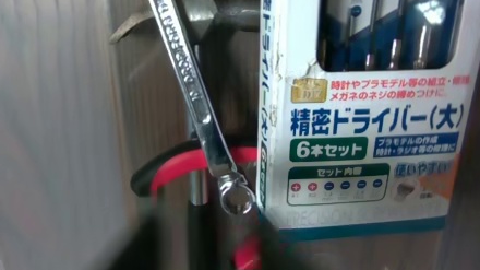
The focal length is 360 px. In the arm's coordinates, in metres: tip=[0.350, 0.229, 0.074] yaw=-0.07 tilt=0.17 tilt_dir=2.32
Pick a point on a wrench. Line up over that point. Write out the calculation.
Wrench: pixel (182, 53)
Spot straight below the gripper: (223, 146)
Gap right in the picture ≈ -0.017 m
Gap up in the picture ≈ 0.038 m
Picture right, in the arm's axes = (cos(yaw), sin(yaw)) = (cos(-0.07), sin(-0.07)) = (0.998, -0.070)
Picture up, in the arm's axes = (-sin(yaw), cos(yaw)) = (0.070, 0.998)
Move = gap right · picture right + gap up · picture up = -0.017 · (0.998, -0.070) + 0.038 · (0.070, 0.998) = (-0.014, 0.039) m
New position = tip + move = (0.350, 0.229) + (-0.014, 0.039) = (0.336, 0.268) m
Length of the move = √((-0.014)² + 0.039²) = 0.041 m
Already lined up (within 0.02 m)? 0.041 ≥ 0.02, so no
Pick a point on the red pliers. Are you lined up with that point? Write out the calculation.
Red pliers: pixel (171, 171)
Spot straight below the gripper: (223, 146)
Gap right in the picture ≈ -0.022 m
Gap up in the picture ≈ -0.014 m
Picture right, in the arm's axes = (cos(yaw), sin(yaw)) = (cos(-0.07), sin(-0.07)) = (0.998, -0.070)
Picture up, in the arm's axes = (-sin(yaw), cos(yaw)) = (0.070, 0.998)
Move = gap right · picture right + gap up · picture up = -0.022 · (0.998, -0.070) + (-0.014) · (0.070, 0.998) = (-0.023, -0.012) m
New position = tip + move = (0.350, 0.229) + (-0.023, -0.012) = (0.327, 0.217) m
Length of the move = √((-0.023)² + (-0.012)²) = 0.026 m
Lined up (within 0.02 m)? 0.026 ≥ 0.02, so no
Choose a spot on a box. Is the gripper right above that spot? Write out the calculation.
Box: pixel (373, 74)
Spot straight below the gripper: (223, 146)
Gap right in the picture ≈ 0.053 m
Gap up in the picture ≈ 0.035 m
Picture right, in the arm's axes = (cos(yaw), sin(yaw)) = (cos(-0.07), sin(-0.07)) = (0.998, -0.070)
Picture up, in the arm's axes = (-sin(yaw), cos(yaw)) = (0.070, 0.998)
Move = gap right · picture right + gap up · picture up = 0.053 · (0.998, -0.070) + 0.035 · (0.070, 0.998) = (0.055, 0.031) m
New position = tip + move = (0.350, 0.229) + (0.055, 0.031) = (0.405, 0.260) m
Length of the move = √(0.055² + 0.031²) = 0.063 m
Lined up (within 0.02 m)? 0.063 ≥ 0.02, so no
